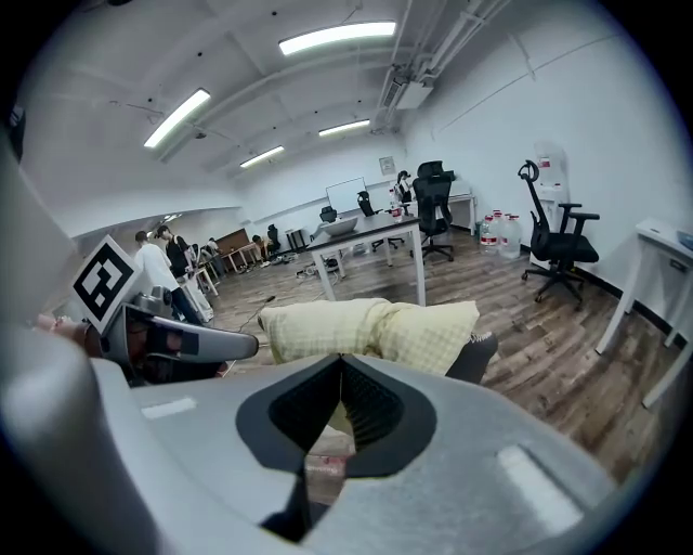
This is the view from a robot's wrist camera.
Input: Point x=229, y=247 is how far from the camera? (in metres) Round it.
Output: 5.06 metres
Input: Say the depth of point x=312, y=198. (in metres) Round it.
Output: 4.77 metres
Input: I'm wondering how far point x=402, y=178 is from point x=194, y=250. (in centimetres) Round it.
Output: 483 centimetres
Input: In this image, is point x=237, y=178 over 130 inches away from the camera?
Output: yep
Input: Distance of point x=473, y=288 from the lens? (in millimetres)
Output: 1279 millimetres
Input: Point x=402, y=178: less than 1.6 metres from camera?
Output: nope
